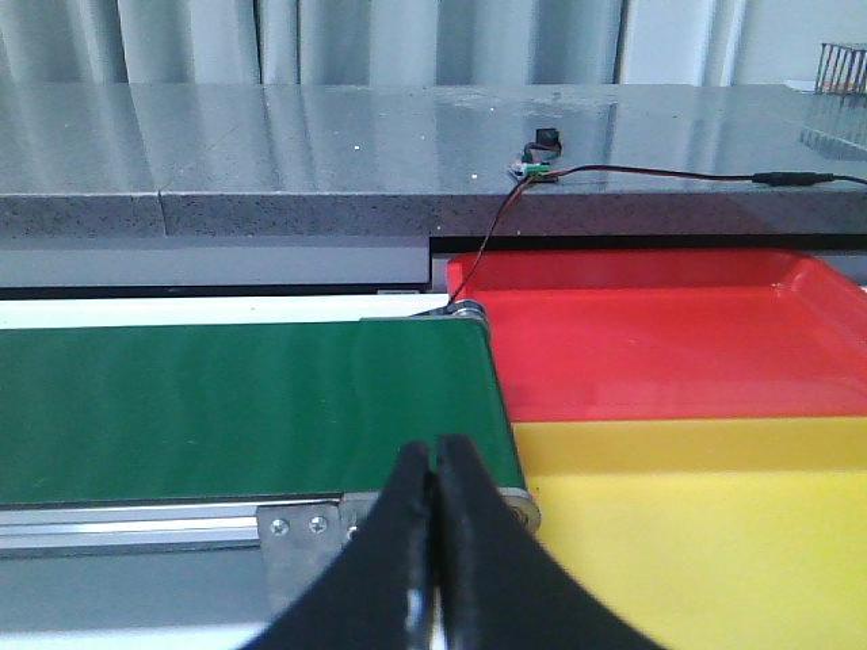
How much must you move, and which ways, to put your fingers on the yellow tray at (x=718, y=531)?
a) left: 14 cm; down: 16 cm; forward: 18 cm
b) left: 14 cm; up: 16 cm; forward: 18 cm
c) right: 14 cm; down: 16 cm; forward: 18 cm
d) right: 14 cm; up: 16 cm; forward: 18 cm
c
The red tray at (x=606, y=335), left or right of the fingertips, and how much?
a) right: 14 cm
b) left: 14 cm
a
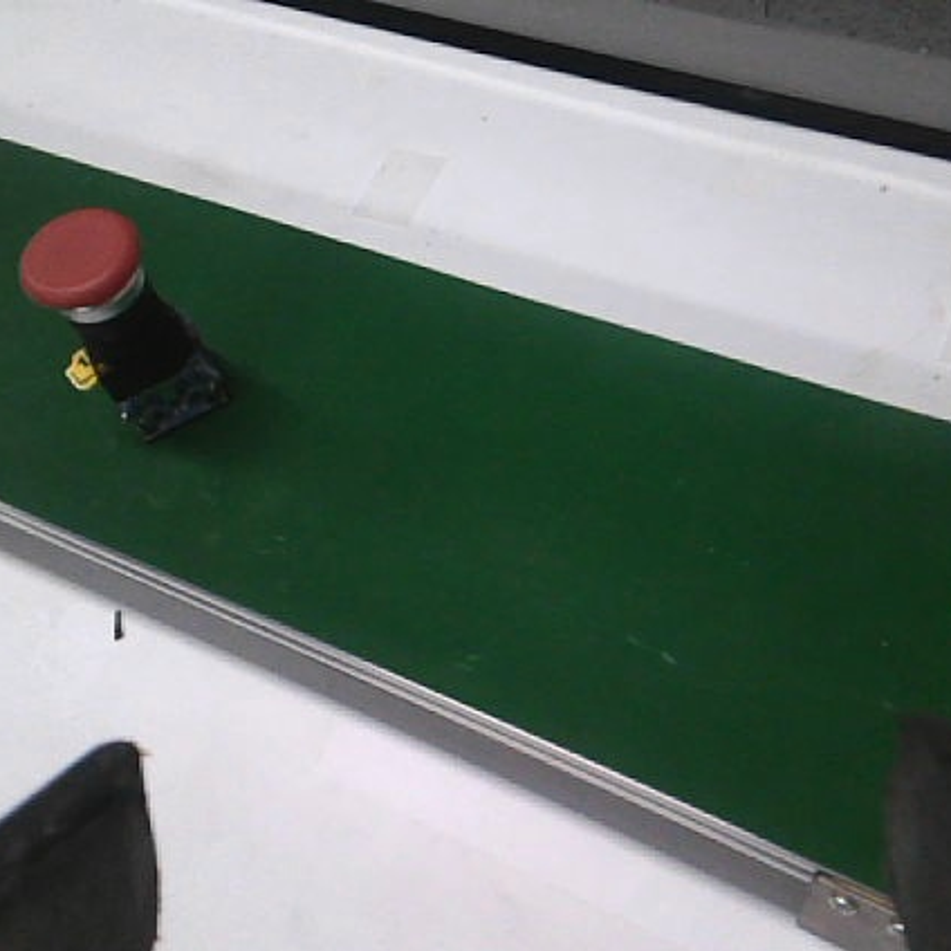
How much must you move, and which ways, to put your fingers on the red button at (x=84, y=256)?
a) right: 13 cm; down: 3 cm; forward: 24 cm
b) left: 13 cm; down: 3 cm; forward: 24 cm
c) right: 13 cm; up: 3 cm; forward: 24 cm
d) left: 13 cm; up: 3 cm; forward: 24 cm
d
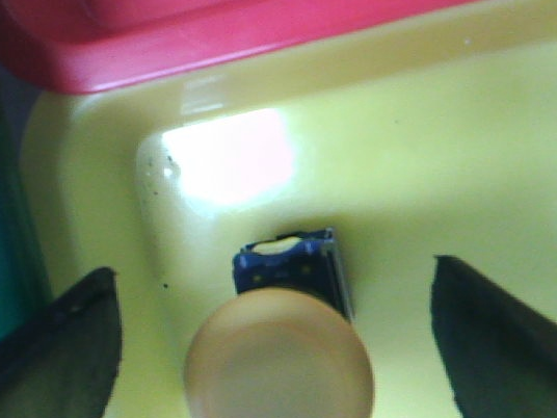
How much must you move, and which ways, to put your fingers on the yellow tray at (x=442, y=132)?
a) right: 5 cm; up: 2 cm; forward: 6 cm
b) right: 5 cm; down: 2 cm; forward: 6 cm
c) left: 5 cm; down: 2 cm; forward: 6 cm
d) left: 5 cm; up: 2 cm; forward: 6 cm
a
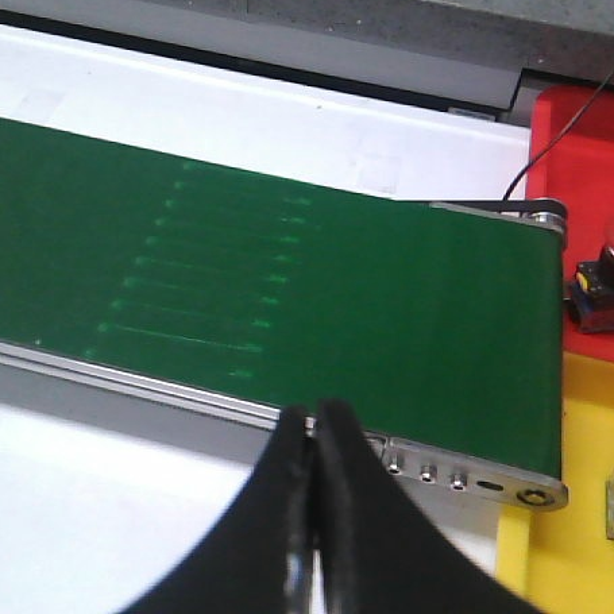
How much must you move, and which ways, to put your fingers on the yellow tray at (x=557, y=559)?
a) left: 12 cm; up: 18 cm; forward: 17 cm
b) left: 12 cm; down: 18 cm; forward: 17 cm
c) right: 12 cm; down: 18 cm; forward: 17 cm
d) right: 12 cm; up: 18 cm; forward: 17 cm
c
